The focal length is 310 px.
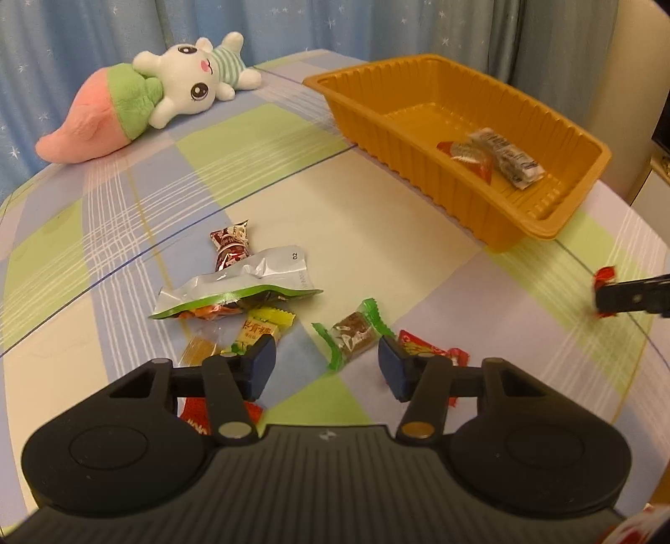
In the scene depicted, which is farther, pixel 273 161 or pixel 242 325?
pixel 273 161

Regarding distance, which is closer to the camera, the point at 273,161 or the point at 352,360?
the point at 352,360

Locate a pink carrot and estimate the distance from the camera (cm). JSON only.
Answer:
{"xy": [146, 96], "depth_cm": 33.4}

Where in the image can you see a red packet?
(423, 347)

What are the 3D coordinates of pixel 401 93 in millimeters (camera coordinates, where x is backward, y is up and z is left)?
(-342, 215, -92)

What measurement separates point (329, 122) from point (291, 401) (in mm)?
313

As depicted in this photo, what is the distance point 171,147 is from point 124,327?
0.255 meters

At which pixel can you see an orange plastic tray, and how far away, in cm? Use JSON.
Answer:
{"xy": [557, 218], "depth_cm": 15.5}

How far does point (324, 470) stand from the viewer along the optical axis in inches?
1.94

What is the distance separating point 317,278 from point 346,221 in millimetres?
58

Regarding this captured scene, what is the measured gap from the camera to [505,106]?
0.949 ft

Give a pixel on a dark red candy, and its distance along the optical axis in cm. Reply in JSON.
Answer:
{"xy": [230, 247], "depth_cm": 22.2}

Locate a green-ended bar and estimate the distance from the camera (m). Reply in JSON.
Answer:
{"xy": [354, 339], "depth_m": 0.175}

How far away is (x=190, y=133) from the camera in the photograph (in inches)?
14.48

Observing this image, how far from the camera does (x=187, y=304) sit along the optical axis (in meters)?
0.179

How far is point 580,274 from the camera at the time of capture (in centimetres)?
20.0

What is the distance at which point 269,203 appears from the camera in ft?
0.880

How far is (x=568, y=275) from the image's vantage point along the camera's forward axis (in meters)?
0.201

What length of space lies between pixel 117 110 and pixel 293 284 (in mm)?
347

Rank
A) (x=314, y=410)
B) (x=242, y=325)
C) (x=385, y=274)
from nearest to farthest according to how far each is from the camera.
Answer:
(x=314, y=410)
(x=242, y=325)
(x=385, y=274)

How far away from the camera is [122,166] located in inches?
13.47

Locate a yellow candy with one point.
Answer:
[260,330]

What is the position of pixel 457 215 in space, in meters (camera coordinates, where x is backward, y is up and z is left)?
(-0.233, 0.040, -0.103)
